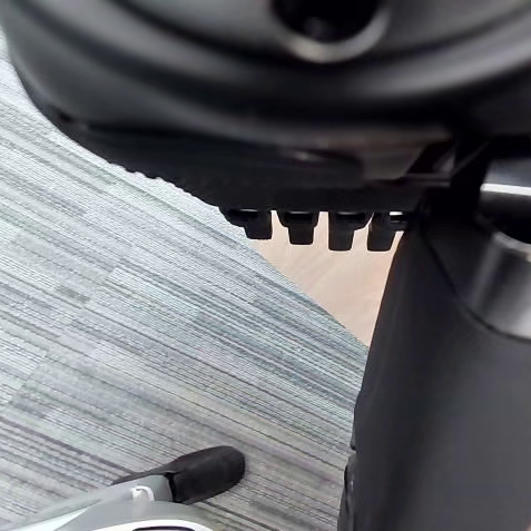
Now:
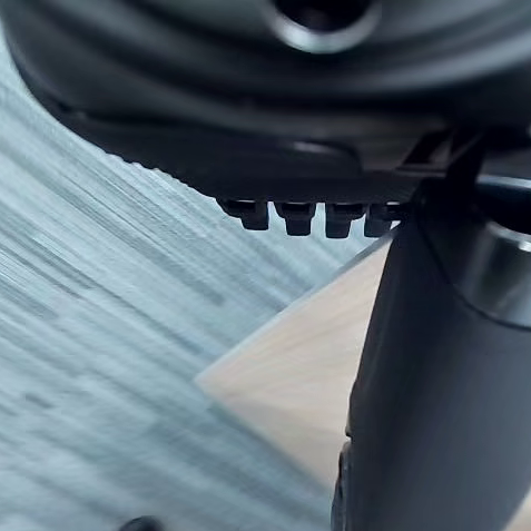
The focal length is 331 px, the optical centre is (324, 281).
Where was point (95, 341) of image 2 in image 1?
[150, 240]
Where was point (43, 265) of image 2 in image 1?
[83, 172]
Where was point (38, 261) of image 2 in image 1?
[76, 168]
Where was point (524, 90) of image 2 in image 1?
on the gripper
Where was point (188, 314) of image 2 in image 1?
hidden
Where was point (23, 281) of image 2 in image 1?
[67, 189]
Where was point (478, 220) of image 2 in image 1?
on the gripper
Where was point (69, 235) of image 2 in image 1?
hidden
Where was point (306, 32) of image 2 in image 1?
moved
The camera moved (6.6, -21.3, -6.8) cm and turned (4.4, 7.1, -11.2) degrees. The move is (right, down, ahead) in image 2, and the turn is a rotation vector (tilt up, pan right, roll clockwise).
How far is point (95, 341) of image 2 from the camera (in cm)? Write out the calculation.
Match in image 1: (150, 240)
Lens distortion: small
With the camera's turn undone = (150, 240) rotated by (-4.4, -7.1, 11.2) degrees = (106, 224)
Disparity in y = 224 - 341 = -117 px
Pixels from centre = 224 - 281 = -57 px
Depth = (focal length · move down - pixels from centre · move ahead) / disparity = (331 · (-21.3) - (-57) · (-6.8)) / (-117) = (-7050.3 - 387.6) / (-117) = -7437.9 / (-117) = 63.6 cm
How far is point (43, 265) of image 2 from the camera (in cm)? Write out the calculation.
Match in image 1: (83, 172)
Lens distortion: small
With the camera's turn undone = (83, 172) rotated by (-4.4, -7.1, 11.2) degrees = (49, 138)
Disparity in y = 138 - 265 = -127 px
Pixels from centre = 138 - 281 = -143 px
Depth = (focal length · move down - pixels from centre · move ahead) / disparity = (331 · (-21.3) - (-143) · (-6.8)) / (-127) = (-7050.3 - 972.4) / (-127) = -8022.7 / (-127) = 63.2 cm
